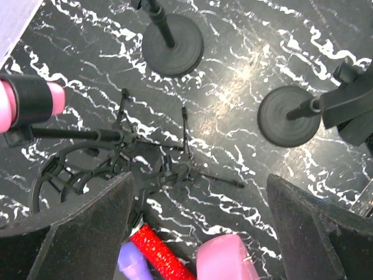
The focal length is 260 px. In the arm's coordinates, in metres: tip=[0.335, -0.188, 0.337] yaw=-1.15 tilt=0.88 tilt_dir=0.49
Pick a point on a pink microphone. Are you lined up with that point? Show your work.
Pink microphone: at (55, 98)
Going straight down, the gripper lands at: (216, 158)
Offset right in the picture ≈ -0.088 m
Offset up in the picture ≈ 0.048 m
Picture right, in the arm's axes = (cos(yaw), sin(yaw)) = (cos(-1.15), sin(-1.15)) = (0.408, -0.913)
Picture up, in the arm's axes = (-sin(yaw), cos(yaw)) = (0.913, 0.408)
Move = offset right × picture right + offset up × picture up = -0.088 × (0.408, -0.913) + 0.048 × (0.913, 0.408) = (0.008, 0.100) m
Target = tip + move = (0.335, -0.188) + (0.008, 0.100) = (0.343, -0.088) m
Length of the move = √(0.008² + 0.100²) = 0.100 m
Lined up (within 0.02 m)? 0.100 ≥ 0.02, so no
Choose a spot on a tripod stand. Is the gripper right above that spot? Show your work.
Tripod stand: at (119, 136)
Going straight down, the gripper lands at: (216, 158)
Offset right in the picture ≈ -0.142 m
Offset up in the picture ≈ 0.035 m
Picture right, in the arm's axes = (cos(yaw), sin(yaw)) = (cos(-1.15), sin(-1.15)) = (0.408, -0.913)
Picture up, in the arm's axes = (-sin(yaw), cos(yaw)) = (0.913, 0.408)
Move = offset right × picture right + offset up × picture up = -0.142 × (0.408, -0.913) + 0.035 × (0.913, 0.408) = (-0.026, 0.144) m
Target = tip + move = (0.335, -0.188) + (-0.026, 0.144) = (0.309, -0.044) m
Length of the move = √((-0.026)² + 0.144²) = 0.146 m
Lined up (within 0.02 m)? 0.146 ≥ 0.02, so no
